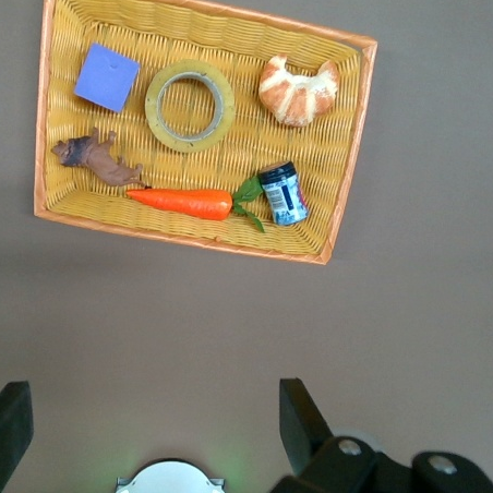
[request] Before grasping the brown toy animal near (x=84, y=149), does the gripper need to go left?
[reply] Yes.
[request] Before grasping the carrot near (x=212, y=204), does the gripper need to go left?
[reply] No.
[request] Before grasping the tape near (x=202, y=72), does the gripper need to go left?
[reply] No.
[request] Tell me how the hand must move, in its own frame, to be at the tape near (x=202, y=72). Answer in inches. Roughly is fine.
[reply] Right: 1 in, up: 8 in and forward: 15 in.
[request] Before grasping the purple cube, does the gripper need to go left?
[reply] Yes.
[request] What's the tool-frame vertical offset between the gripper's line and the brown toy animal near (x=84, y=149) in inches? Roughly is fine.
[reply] Up: 5 in.
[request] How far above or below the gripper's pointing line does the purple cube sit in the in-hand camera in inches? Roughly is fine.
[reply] Up: 8 in.
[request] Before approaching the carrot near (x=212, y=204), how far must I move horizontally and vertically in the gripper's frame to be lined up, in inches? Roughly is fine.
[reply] Right: 2 in and up: 2 in.
